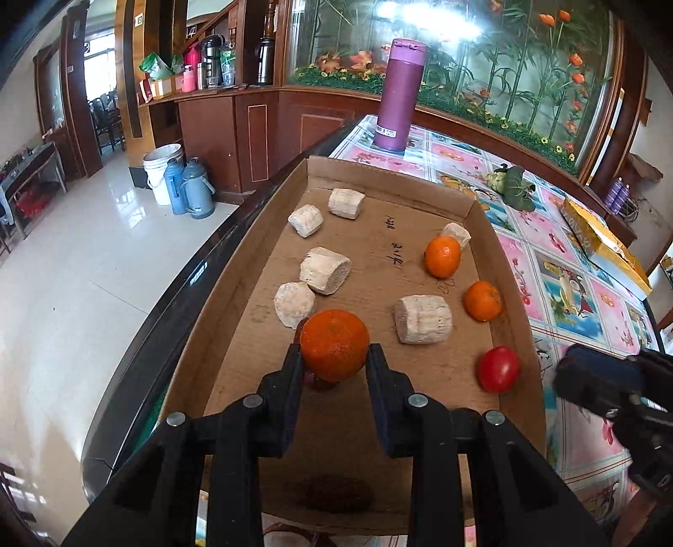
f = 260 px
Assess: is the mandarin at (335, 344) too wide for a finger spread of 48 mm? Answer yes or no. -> no
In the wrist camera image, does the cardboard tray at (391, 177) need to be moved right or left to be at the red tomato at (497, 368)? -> right
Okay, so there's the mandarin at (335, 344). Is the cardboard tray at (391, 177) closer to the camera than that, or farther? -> farther
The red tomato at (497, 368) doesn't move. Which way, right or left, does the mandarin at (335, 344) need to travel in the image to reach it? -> right
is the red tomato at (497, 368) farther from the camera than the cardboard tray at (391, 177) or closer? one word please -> closer
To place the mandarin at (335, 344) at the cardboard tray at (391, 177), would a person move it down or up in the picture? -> up
